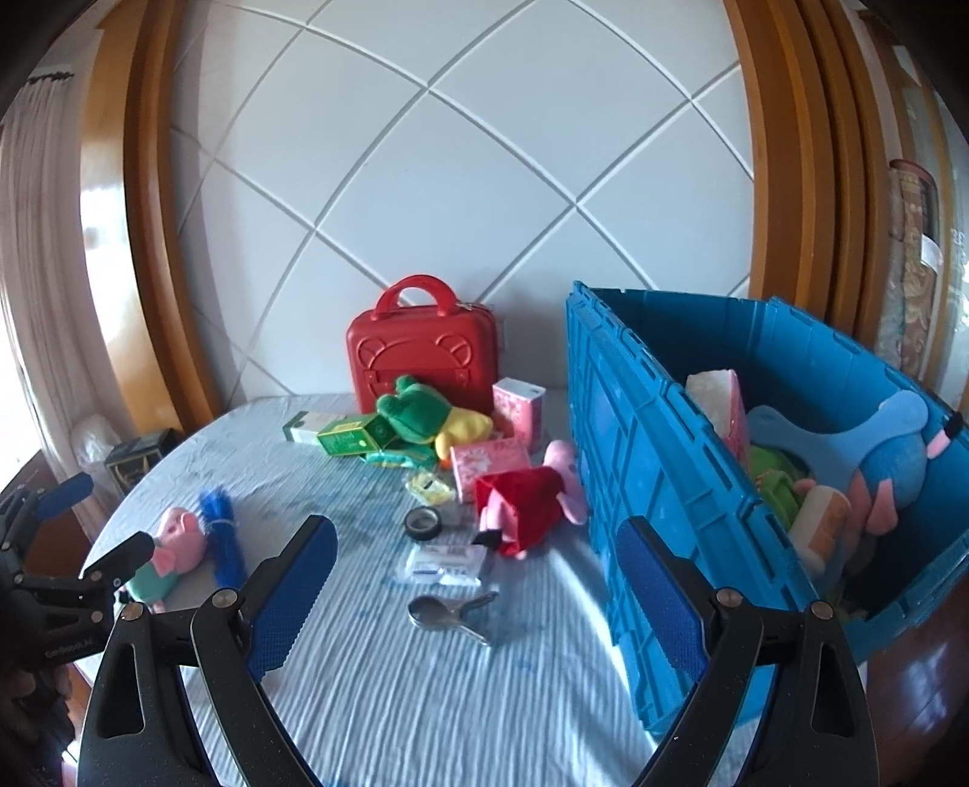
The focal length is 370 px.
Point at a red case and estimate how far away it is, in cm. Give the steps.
Position in the image: (421, 349)
Endpoints: (345, 343), (498, 344)
Size in pixels = sqrt((498 - 345)^2 + (344 - 343)^2) = 153 px
Actual size ≈ 29.5 cm
Distance = focal length * actual size / size in pixels = 370 * 29.5 / 153 = 71.3 cm
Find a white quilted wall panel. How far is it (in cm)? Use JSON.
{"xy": [455, 152], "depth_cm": 64.1}
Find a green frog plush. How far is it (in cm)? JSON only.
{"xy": [415, 412], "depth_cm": 60.8}
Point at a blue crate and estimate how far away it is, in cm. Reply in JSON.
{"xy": [697, 485], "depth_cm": 16.0}
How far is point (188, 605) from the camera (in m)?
0.375
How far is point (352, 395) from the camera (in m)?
0.934
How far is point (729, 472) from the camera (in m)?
0.140
